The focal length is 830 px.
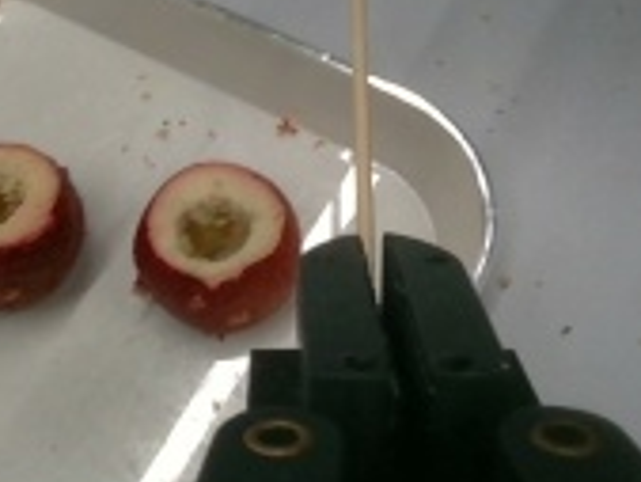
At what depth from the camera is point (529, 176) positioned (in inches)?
7.05

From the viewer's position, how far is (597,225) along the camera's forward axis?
6.86 inches

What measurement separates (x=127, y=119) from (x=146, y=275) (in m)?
0.048

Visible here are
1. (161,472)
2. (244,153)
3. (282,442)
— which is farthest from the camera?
(244,153)

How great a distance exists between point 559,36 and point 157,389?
0.123m

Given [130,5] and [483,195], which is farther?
[130,5]

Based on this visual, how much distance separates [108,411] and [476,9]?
0.126 meters

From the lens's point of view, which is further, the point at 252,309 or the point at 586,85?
the point at 586,85

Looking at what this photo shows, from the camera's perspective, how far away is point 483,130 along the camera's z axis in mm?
184

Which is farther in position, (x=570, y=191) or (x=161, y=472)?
(x=570, y=191)

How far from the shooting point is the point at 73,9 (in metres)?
0.189

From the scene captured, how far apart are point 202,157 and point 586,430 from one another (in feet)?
0.398

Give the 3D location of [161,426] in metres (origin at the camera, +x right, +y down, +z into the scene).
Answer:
(-0.030, 0.034, 0.150)

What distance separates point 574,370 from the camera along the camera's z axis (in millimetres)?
160

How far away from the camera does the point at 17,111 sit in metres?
0.179

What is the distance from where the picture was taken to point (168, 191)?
150 millimetres

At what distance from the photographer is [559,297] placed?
167mm

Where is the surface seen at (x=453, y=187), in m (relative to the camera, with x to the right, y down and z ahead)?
(0.026, -0.010, 0.164)

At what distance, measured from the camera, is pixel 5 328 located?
0.157 metres

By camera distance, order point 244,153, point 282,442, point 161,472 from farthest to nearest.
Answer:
point 244,153 → point 161,472 → point 282,442

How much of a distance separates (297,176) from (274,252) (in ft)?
0.110

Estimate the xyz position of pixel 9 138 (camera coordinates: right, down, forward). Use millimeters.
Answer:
(-68, -22, 176)
